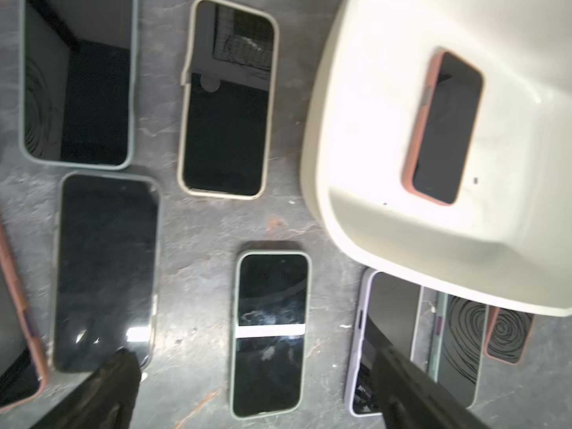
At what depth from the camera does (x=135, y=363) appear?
9.2 centimetres

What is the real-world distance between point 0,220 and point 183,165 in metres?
0.137

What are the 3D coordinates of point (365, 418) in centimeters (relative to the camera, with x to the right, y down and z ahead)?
(8.7, 21.6, 31.4)

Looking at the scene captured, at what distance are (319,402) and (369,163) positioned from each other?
9.56 inches

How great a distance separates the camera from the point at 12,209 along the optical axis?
0.172m

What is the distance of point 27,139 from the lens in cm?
16.7

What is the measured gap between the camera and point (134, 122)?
200 mm

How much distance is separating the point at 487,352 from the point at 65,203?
49.8 centimetres

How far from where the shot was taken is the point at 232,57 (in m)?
0.218

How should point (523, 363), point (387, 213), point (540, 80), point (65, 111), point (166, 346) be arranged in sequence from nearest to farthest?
point (65, 111)
point (166, 346)
point (387, 213)
point (540, 80)
point (523, 363)

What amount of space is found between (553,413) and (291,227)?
51.3 centimetres

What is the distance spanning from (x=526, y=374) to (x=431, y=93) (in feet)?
1.308

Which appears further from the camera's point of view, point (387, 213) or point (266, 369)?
point (387, 213)

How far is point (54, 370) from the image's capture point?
0.617 feet

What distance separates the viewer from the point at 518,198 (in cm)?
38.1

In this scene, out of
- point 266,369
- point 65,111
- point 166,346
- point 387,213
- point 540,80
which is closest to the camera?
point 65,111

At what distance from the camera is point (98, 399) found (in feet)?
0.228

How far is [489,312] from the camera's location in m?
0.371

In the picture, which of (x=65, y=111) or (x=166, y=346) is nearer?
(x=65, y=111)

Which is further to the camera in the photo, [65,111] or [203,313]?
[203,313]

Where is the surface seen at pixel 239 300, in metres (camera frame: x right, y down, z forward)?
(-0.044, 0.073, 0.238)

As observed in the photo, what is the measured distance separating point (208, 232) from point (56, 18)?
7.33 inches

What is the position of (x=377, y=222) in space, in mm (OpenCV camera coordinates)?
(96, 8, 298)
